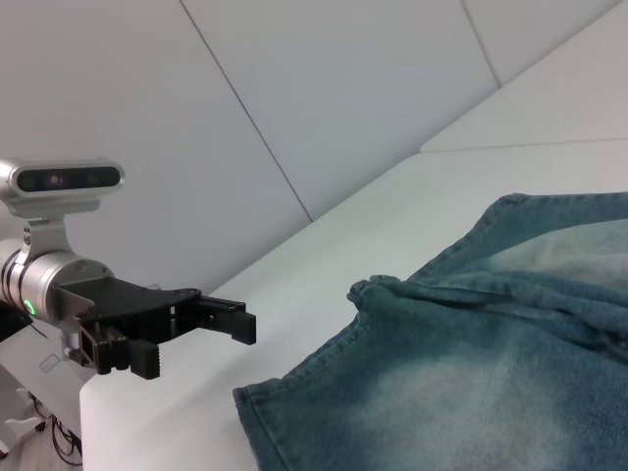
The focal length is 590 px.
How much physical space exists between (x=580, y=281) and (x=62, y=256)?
1.267ft

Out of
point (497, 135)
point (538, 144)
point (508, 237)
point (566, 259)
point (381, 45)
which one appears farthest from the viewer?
point (381, 45)

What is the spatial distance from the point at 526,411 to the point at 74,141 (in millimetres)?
658

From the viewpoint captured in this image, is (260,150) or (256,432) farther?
(260,150)

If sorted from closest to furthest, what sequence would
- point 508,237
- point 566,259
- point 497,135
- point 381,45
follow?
1. point 566,259
2. point 508,237
3. point 497,135
4. point 381,45

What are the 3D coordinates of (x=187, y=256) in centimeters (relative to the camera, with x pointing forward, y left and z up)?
(85.7, 19.0, -2.8)

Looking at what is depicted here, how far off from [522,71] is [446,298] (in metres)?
0.709

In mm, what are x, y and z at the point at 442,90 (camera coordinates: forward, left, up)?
(964, -197, 237)

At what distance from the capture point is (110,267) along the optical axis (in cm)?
81.7

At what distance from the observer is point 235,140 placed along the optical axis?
2.820 feet

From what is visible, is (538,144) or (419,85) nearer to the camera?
(538,144)

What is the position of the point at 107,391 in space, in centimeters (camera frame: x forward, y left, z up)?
(72.0, 25.5, -18.5)

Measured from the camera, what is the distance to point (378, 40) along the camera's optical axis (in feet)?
2.989

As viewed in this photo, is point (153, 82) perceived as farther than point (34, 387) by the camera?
No

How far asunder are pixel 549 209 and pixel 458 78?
51.2 cm

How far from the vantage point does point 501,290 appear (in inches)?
15.40

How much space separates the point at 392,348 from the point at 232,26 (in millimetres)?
563

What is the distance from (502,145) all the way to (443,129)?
0.234 m

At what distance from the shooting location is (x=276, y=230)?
903mm

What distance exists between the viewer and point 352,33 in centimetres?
89.5

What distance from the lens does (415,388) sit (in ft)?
1.318

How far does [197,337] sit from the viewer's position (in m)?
0.722

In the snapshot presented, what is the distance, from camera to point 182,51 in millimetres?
812
